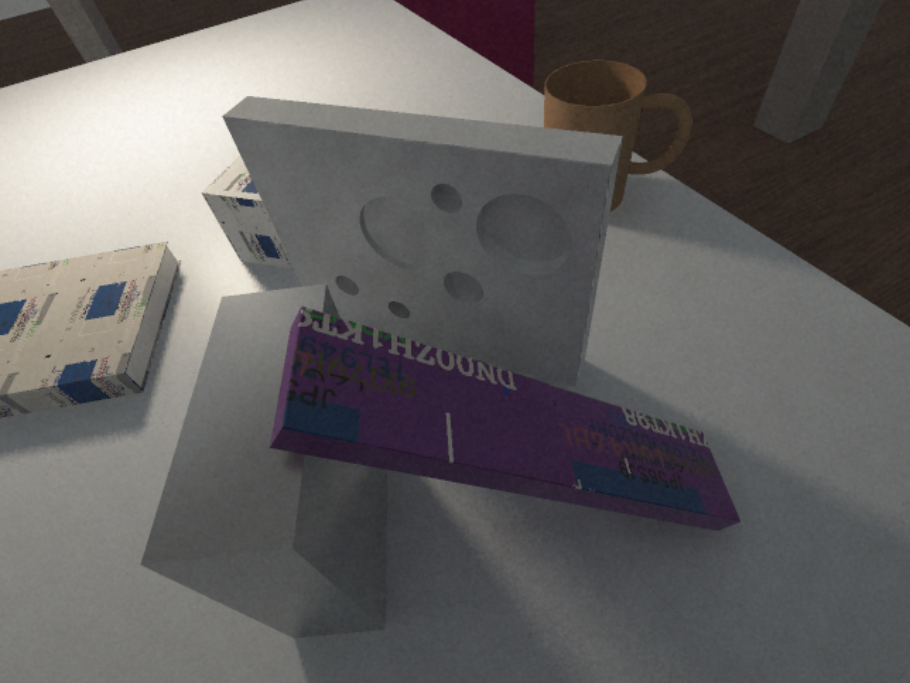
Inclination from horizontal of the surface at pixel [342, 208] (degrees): 90
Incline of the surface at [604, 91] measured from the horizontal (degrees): 89
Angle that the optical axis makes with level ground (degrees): 50
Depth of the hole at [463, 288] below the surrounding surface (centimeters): 1.0
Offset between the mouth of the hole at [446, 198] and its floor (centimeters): 1.1
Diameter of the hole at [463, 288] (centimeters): 2.5
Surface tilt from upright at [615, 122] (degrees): 1
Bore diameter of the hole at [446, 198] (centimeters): 1.7
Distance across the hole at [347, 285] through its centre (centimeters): 1.8
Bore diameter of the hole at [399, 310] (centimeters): 1.6
